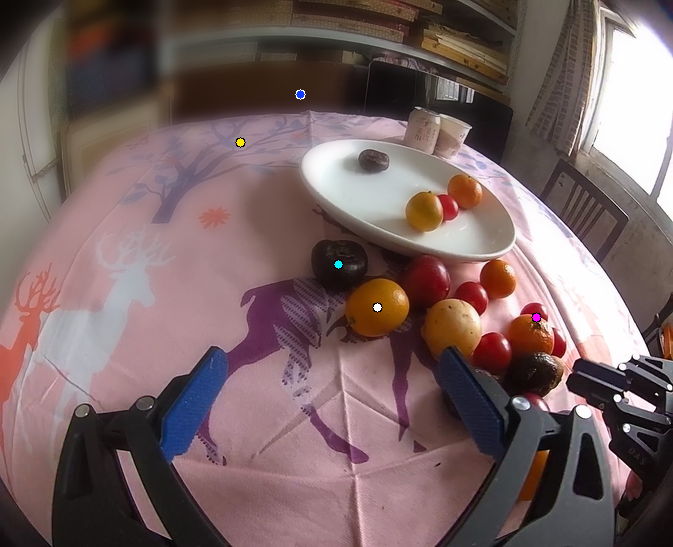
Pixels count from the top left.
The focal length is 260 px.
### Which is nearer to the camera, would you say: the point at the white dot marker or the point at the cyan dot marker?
The point at the white dot marker

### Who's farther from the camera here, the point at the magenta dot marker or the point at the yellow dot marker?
The point at the yellow dot marker

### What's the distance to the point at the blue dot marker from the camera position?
36.7 inches

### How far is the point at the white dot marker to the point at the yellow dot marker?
15.5 inches

